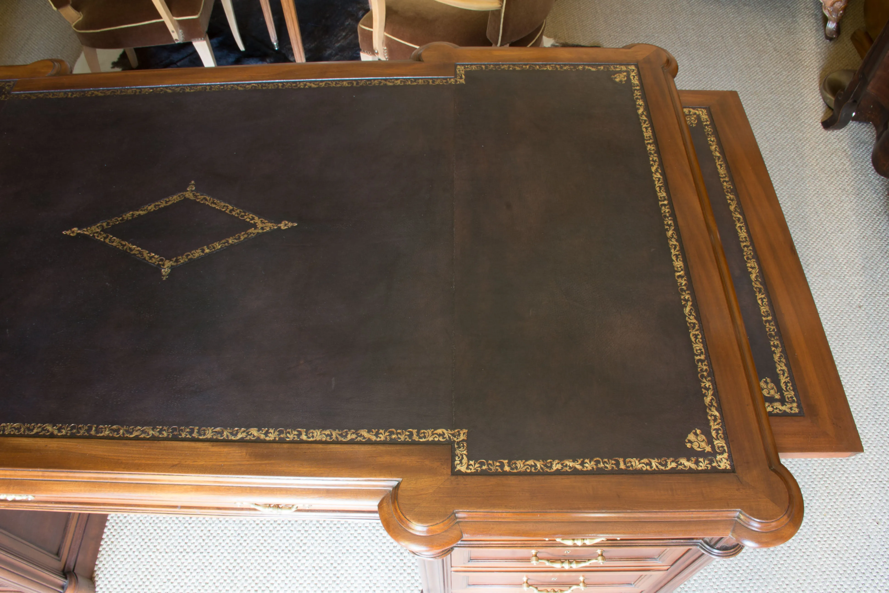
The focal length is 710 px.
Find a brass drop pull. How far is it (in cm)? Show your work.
Pixel: (567, 562)
Edges: (531, 561), (604, 560)
Span in the image = √((604 - 531)² + (561 - 560)²) = 73 px
Real span ≈ 12.2 cm
Distance = focal length · real span / span in the image = 710 · 12.2 / 73 = 118.7 cm
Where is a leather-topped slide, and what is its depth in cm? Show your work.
Pixel: (770, 285)
Edges: (706, 91), (826, 456)
Span in the image = √((826 - 706)² + (456 - 91)²) = 384 px
Real span ≈ 72.1 cm
Distance = focal length · real span / span in the image = 710 · 72.1 / 384 = 133.3 cm
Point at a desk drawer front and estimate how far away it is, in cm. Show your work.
Pixel: (561, 555)
Edges: (451, 558), (685, 549)
Span in the image = √((685 - 451)² + (558 - 549)²) = 234 px
Real span ≈ 39.1 cm
Distance = focal length · real span / span in the image = 710 · 39.1 / 234 = 118.6 cm
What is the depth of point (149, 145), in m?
1.41
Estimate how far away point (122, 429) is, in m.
1.11
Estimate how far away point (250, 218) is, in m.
1.31
